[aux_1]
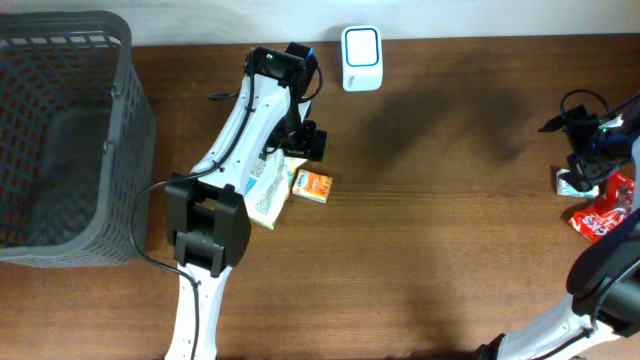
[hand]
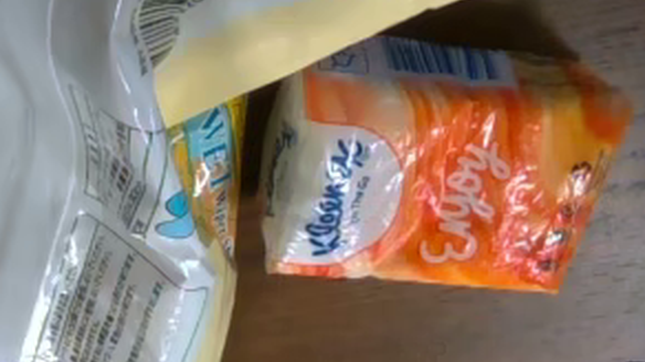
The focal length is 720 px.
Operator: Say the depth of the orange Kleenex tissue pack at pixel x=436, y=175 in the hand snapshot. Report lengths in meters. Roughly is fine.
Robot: Approx. 0.16 metres.
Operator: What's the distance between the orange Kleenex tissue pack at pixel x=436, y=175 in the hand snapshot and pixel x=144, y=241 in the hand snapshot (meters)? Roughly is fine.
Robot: Approx. 0.06 metres.
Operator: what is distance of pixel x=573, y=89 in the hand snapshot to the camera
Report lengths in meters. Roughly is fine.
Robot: Approx. 0.16 metres.
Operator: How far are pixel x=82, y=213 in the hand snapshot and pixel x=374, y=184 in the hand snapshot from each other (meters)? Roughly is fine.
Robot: Approx. 0.06 metres.
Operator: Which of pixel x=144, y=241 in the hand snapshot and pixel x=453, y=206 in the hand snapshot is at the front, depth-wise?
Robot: Pixel x=144, y=241 in the hand snapshot.
